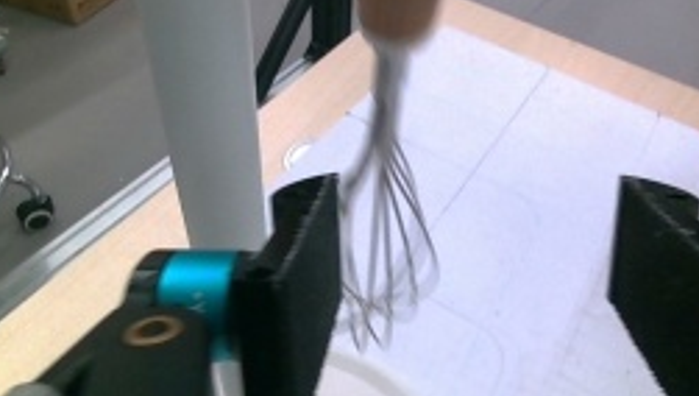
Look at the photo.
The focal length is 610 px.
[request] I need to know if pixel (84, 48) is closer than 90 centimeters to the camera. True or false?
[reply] false
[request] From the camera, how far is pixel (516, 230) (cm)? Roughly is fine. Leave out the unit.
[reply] 48
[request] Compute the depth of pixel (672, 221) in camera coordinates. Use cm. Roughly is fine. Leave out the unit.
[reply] 8
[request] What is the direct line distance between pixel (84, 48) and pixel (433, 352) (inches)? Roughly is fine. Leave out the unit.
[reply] 61
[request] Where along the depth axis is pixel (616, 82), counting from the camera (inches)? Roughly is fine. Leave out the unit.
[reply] 25
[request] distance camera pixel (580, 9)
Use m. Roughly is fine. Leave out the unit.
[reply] 2.00
